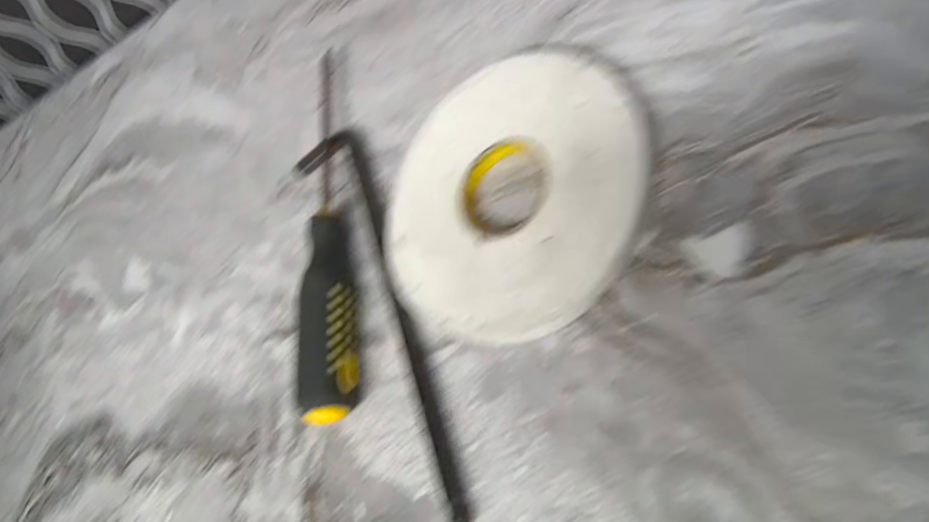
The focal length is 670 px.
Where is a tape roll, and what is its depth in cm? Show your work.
Location: (527, 160)
Opposite edges: (491, 343), (548, 51)
Size in pixels = √((548 - 491)² + (343 - 51)²) = 298 px
Real size ≈ 11.9 cm
Depth = focal length × real size / size in pixels = 670 × 11.9 / 298 = 26.8 cm
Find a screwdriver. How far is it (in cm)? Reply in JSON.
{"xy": [327, 299], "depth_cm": 30.1}
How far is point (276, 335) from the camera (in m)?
0.346
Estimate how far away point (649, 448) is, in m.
0.224
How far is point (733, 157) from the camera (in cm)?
23.8
